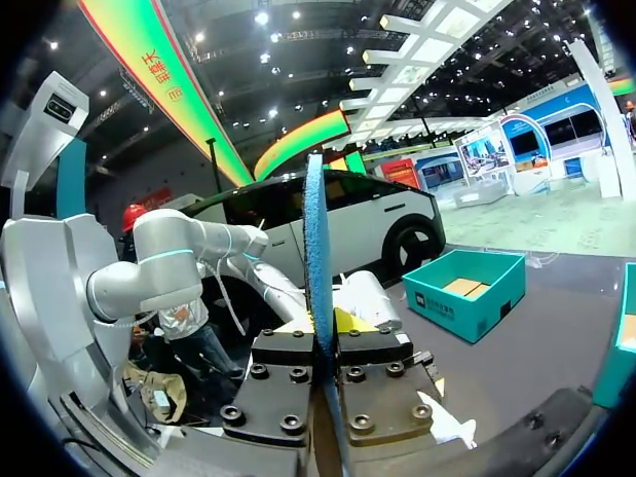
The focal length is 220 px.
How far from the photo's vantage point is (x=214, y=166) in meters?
5.882

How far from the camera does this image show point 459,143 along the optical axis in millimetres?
6019

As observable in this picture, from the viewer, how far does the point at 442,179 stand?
6349mm

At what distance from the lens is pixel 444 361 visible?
1.383 feet

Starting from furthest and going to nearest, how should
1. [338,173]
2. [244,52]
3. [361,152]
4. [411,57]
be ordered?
[361,152] → [411,57] → [244,52] → [338,173]

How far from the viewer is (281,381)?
6.7 centimetres

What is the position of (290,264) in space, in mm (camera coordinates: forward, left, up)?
(2666, 343, -322)

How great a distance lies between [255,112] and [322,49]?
2.901 meters

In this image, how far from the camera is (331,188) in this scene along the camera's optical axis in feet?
9.047

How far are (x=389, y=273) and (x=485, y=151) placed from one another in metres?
6.002

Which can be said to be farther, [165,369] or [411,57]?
[411,57]

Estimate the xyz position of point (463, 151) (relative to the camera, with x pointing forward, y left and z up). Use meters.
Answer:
(5.949, -5.099, 3.017)

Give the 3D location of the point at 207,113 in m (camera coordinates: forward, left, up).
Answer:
(4.828, 3.172, 3.467)

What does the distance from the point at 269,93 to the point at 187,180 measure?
3.671m

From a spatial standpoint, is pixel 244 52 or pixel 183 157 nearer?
pixel 244 52

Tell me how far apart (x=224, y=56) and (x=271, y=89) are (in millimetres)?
1890

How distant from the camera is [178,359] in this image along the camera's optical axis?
1.210 m

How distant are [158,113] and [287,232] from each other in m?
5.555

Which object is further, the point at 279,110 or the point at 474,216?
the point at 279,110

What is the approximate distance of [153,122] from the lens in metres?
4.333

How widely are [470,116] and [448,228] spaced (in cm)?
574.1

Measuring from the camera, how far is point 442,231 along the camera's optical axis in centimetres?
309.5

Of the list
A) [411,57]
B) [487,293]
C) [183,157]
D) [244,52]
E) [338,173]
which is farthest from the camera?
[183,157]
